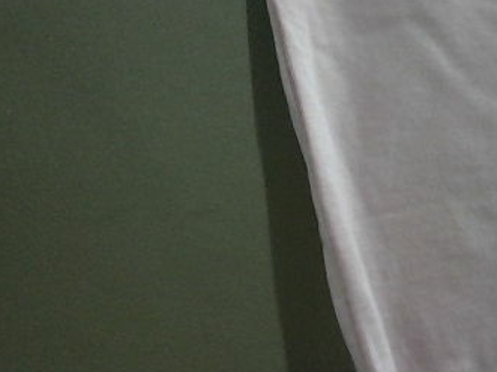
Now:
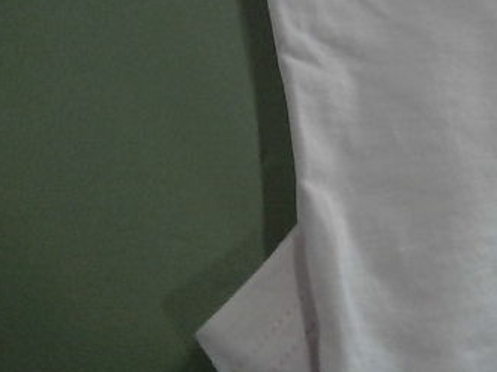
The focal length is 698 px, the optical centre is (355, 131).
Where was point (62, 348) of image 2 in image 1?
out of view
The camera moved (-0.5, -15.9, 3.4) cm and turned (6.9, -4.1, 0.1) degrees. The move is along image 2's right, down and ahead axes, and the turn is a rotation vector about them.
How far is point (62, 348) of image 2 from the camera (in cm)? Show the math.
Same point in image 1: out of view, so can't triangulate
Depth by eye ≈ 16.2 cm
